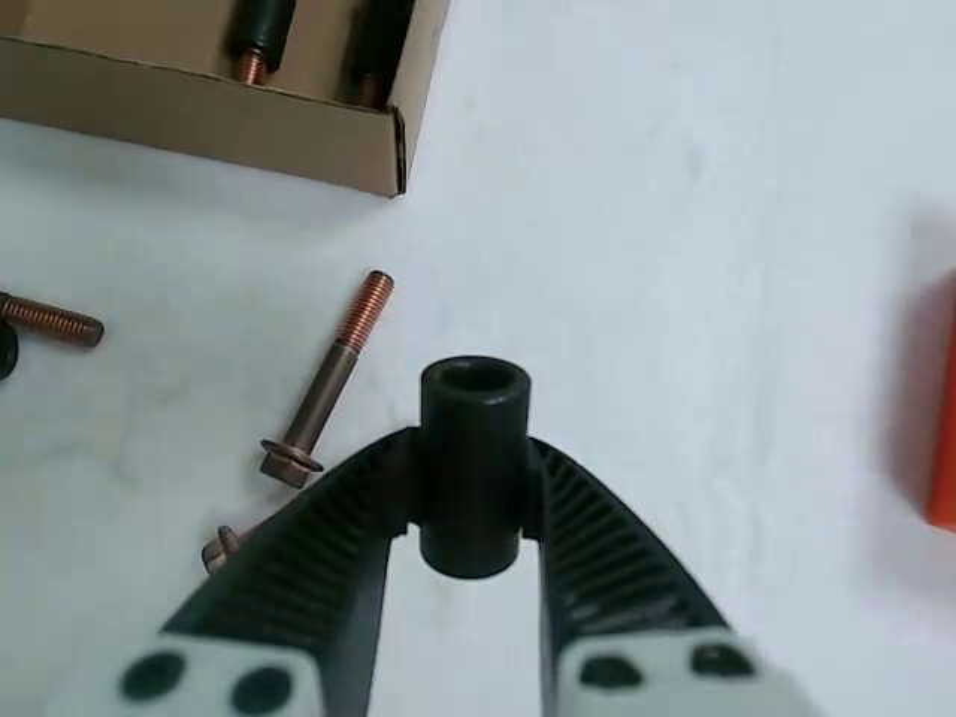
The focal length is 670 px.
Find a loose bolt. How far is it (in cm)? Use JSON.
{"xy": [330, 380], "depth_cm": 21.5}
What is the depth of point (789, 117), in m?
0.26
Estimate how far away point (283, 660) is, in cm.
7.5
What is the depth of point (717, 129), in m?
0.26
